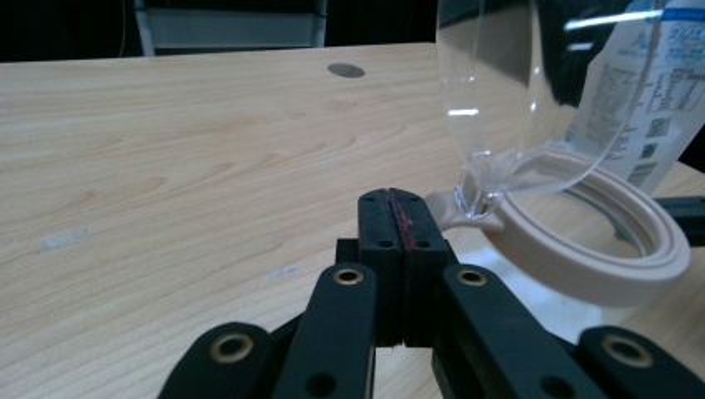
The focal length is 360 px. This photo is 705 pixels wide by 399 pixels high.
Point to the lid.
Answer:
(516, 92)

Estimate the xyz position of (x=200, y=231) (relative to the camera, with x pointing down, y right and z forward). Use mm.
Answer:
(20, -95, 225)

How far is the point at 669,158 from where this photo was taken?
288 millimetres

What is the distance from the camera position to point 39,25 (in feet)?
3.73

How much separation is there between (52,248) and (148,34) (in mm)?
1470

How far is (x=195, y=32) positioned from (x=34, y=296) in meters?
1.54

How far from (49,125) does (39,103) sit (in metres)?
0.04

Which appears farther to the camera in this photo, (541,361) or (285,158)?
(285,158)

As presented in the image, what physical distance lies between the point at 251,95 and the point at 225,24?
52.65 inches

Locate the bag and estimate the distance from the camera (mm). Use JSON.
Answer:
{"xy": [655, 92], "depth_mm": 251}

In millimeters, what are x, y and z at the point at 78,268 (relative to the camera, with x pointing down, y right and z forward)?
(37, -148, 193)

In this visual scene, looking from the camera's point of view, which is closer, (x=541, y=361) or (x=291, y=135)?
(x=541, y=361)

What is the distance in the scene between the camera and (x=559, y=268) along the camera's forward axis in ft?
0.41

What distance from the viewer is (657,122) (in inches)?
10.42

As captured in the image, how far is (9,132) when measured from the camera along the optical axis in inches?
10.68

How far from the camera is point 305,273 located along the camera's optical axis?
213mm

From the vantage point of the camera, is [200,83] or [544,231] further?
[200,83]

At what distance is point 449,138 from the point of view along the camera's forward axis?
371mm

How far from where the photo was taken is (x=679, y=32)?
231mm
